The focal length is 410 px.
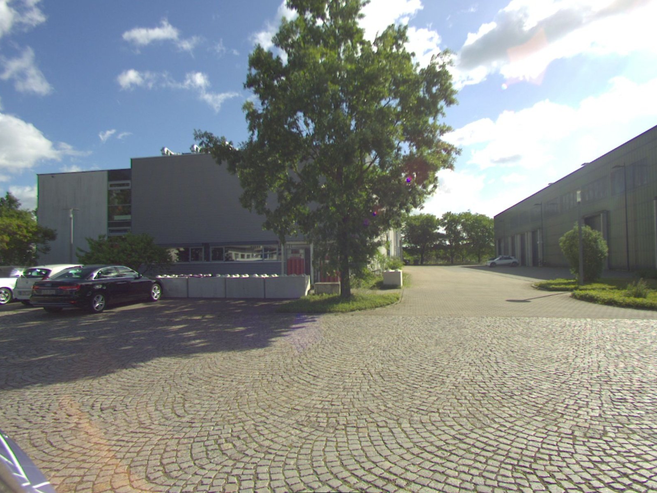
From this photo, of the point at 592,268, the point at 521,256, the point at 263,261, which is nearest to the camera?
the point at 592,268

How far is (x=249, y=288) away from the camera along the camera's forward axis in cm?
1585

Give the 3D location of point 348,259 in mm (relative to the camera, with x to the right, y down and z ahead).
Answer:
(714, 434, 14442)

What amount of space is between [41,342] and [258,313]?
204 inches

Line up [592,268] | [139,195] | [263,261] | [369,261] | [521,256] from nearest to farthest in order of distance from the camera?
[369,261]
[592,268]
[263,261]
[139,195]
[521,256]

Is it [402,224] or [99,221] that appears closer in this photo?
[402,224]

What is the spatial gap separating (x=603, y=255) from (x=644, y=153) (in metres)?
16.5

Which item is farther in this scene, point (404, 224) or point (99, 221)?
point (99, 221)

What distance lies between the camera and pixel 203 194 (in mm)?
28443

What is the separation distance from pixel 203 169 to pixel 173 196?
2863mm

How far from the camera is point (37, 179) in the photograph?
3123 cm

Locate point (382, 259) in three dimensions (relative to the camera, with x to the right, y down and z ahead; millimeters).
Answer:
(1895, 427, 14200)

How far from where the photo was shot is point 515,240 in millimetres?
71552

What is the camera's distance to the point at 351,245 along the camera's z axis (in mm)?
13517

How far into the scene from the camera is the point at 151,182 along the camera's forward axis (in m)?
29.4

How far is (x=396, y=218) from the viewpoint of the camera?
1255cm

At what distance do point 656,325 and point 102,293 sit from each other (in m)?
14.8

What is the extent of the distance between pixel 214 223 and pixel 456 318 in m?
21.5

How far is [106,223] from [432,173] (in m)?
26.8

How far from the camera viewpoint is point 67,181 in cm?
3081

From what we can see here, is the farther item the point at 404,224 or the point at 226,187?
the point at 226,187

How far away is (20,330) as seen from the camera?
1022cm

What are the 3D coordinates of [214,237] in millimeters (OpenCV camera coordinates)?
(-7833, -630, 28207)
